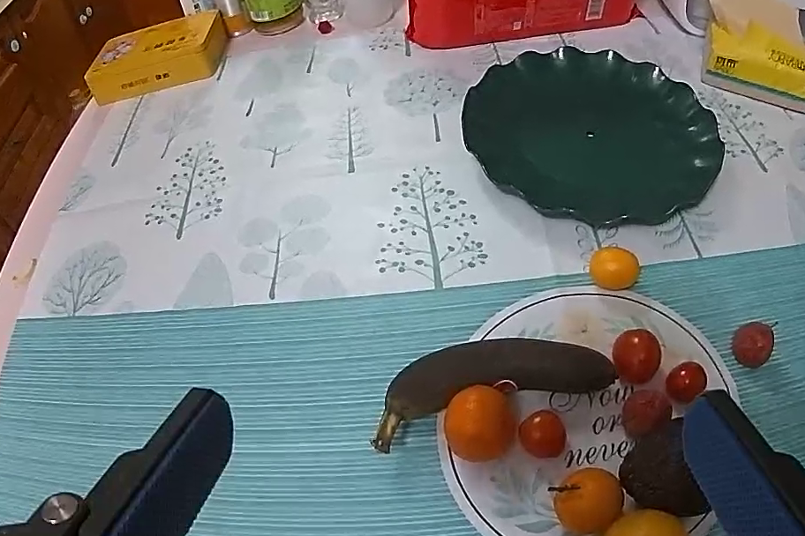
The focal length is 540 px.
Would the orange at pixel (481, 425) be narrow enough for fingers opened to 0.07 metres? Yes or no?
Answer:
Yes.
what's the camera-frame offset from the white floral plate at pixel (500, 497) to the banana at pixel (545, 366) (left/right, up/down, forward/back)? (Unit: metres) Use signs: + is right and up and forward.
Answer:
[0.027, 0.077, 0.023]
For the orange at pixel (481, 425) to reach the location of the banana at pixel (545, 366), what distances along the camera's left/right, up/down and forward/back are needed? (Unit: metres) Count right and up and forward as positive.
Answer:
[0.040, 0.027, 0.030]
